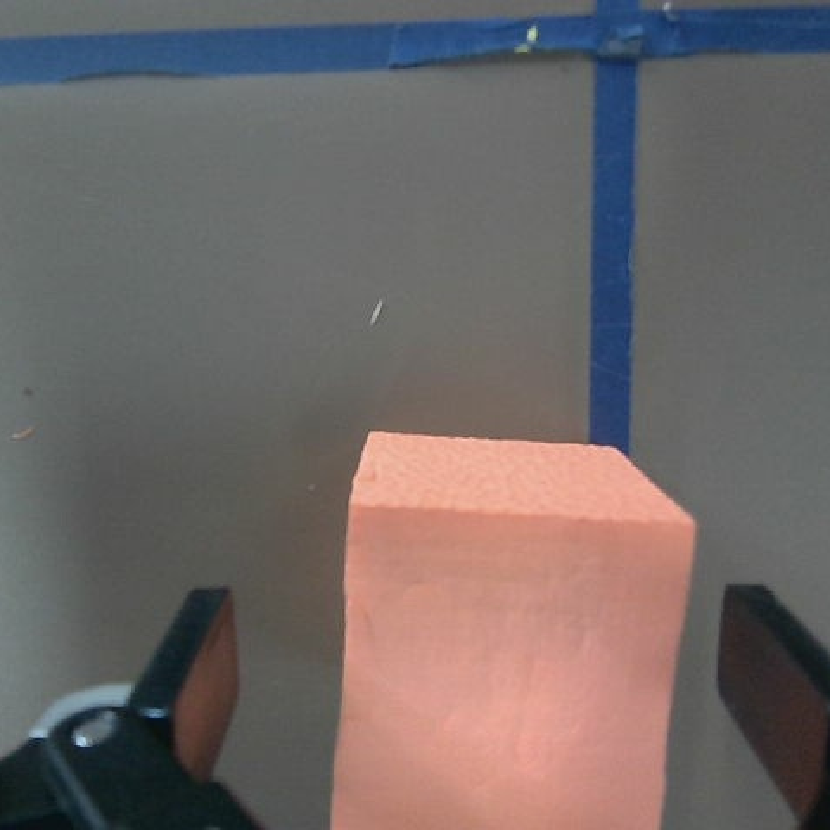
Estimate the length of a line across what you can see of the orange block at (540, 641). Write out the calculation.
Real span ≈ 5.7 cm
Endpoints: (347, 630), (676, 650)
Span in the image = √((676 − 347)² + (650 − 630)²) = 330 px
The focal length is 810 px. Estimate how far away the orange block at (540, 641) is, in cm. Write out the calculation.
Distance from the camera = focal length × real span ÷ span in the image = 810 × 5.7 ÷ 330 = 14.0 cm
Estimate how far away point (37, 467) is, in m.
0.193
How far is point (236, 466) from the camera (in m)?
0.194
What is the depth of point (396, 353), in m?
0.190
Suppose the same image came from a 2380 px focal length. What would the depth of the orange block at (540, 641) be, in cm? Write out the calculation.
Distance from the camera = focal length × real span ÷ span in the image = 2380 × 5.7 ÷ 330 = 41.1 cm
